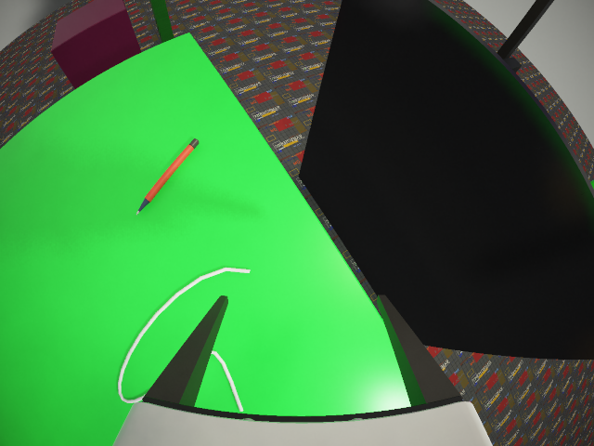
Is the surface at column 237, row 75 more remote from the camera than the pen near column 168, row 173? (Y/N)
Y.

Depth reading at the surface at column 459, row 214 (centimeters)? A rough figure will do.
Approx. 50 cm.

Is the surface at column 164, row 5 more than 53 cm from where the picture was taken? (Y/N)
Y.

Please tell me the depth of the surface at column 111, row 184 as seen from the camera. [centimeters] A rough figure will do.
Approx. 25 cm.

